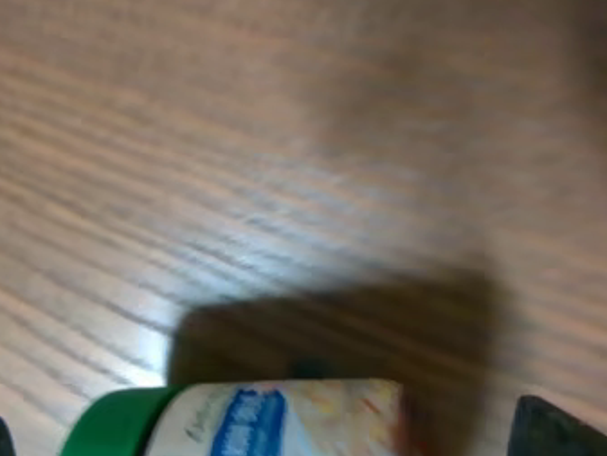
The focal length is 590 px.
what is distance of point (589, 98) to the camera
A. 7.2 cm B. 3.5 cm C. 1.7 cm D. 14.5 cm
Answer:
D.
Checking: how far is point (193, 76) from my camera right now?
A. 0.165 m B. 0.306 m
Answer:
A.
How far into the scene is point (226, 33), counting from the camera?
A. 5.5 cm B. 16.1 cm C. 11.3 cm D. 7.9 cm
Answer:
B.
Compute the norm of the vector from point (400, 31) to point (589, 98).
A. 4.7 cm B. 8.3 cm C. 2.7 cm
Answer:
A.
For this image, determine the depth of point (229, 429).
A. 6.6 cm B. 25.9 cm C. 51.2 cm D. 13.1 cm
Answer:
D.
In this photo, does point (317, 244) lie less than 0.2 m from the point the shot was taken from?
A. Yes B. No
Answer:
A.
